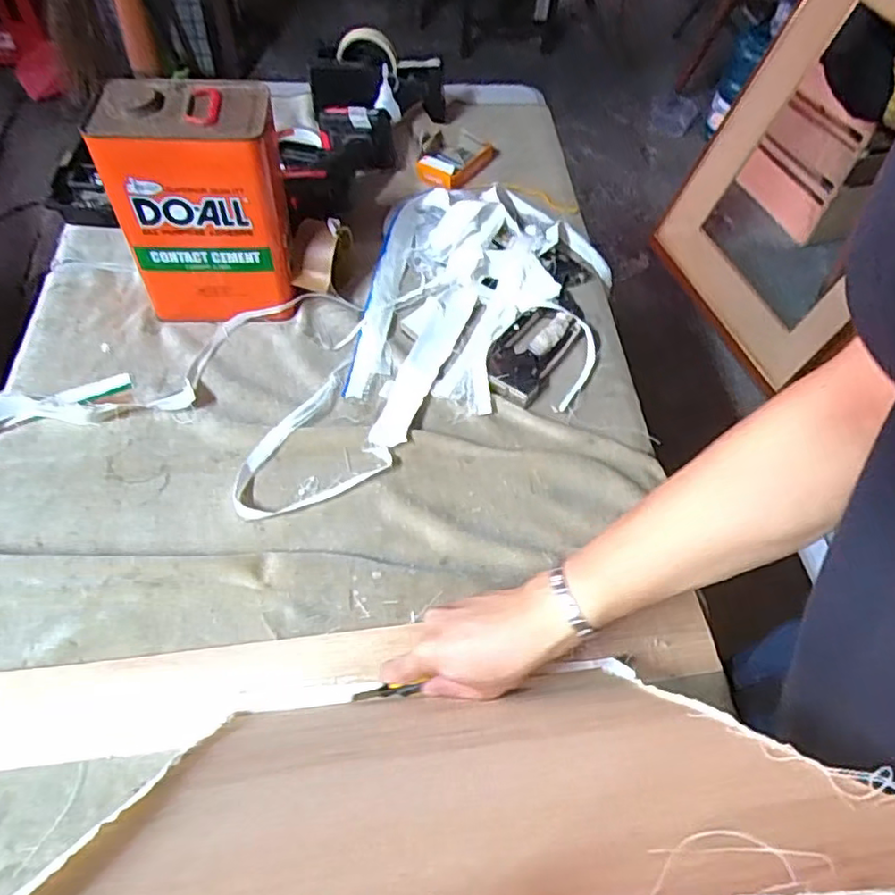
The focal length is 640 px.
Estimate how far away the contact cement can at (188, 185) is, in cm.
71.0
